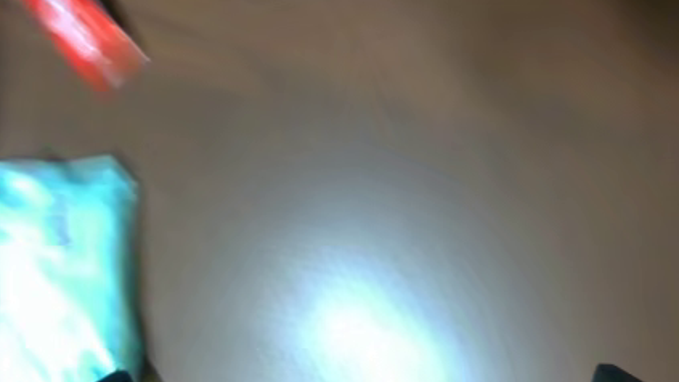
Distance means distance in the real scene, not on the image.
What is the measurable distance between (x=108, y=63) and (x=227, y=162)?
0.237 feet

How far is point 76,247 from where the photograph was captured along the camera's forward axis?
240 millimetres

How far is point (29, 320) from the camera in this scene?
245mm

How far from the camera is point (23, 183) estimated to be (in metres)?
0.257

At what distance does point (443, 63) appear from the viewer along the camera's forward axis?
0.201m

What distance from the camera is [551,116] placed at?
0.192m

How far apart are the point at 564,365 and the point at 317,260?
11.0 cm

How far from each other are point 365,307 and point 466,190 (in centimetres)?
6.7

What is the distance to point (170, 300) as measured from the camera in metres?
0.251

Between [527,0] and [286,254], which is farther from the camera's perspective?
[286,254]

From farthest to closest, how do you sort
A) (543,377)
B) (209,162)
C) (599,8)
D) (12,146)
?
(12,146) → (209,162) → (543,377) → (599,8)

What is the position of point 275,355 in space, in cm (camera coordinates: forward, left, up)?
(23.9, 3.0, -7.7)

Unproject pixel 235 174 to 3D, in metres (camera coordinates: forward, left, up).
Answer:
(0.232, 0.046, 0.007)

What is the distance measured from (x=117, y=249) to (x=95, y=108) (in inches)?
2.63

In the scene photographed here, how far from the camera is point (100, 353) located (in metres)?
0.242

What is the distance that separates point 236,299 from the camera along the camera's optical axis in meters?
0.241

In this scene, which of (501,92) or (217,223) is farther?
(217,223)

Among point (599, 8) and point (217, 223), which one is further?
point (217, 223)

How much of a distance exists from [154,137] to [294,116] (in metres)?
0.069

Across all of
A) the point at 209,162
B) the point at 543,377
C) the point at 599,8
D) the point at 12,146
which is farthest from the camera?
the point at 12,146

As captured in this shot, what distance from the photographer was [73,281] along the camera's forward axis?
240 mm

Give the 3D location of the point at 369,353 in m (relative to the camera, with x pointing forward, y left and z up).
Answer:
(0.226, -0.014, -0.072)

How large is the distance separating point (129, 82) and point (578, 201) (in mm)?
198
